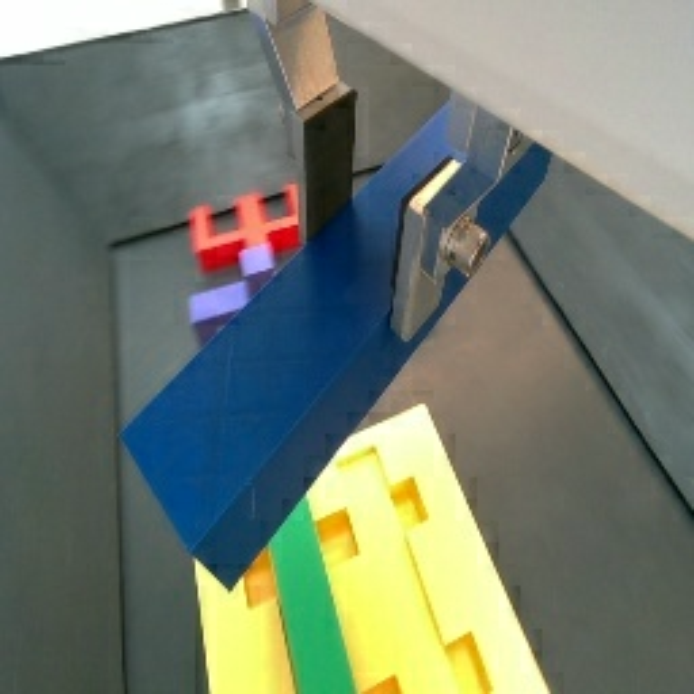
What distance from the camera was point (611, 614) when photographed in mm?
377

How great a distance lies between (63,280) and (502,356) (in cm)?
52.7

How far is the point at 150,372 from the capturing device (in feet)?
1.64

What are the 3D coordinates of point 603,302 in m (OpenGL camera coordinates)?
(0.315, 0.043, -0.502)

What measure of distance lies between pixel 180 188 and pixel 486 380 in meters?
0.46

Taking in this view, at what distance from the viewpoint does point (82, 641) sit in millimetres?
338

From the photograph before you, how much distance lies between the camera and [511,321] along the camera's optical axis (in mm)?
533

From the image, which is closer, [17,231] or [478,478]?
[478,478]

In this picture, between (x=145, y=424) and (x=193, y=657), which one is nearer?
(x=145, y=424)

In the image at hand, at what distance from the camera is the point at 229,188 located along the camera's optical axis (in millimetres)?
620

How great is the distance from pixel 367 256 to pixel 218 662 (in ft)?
0.88

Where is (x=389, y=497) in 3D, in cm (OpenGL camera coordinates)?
(4.5, -9.9, -38.0)

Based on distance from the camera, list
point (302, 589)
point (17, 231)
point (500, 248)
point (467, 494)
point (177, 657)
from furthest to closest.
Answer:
1. point (500, 248)
2. point (17, 231)
3. point (467, 494)
4. point (177, 657)
5. point (302, 589)

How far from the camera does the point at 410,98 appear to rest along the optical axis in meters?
0.69

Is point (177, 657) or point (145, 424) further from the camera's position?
point (177, 657)

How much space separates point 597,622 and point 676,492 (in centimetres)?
14.5

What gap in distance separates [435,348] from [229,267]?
286 mm

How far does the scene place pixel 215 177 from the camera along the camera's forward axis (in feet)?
2.02

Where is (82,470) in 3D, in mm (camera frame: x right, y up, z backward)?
(-247, -87, -405)

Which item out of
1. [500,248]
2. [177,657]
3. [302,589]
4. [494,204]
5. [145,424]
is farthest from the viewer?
[500,248]

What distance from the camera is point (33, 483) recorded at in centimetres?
36.5

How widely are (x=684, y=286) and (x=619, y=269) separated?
0.06 metres

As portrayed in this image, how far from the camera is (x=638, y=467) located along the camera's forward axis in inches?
17.36
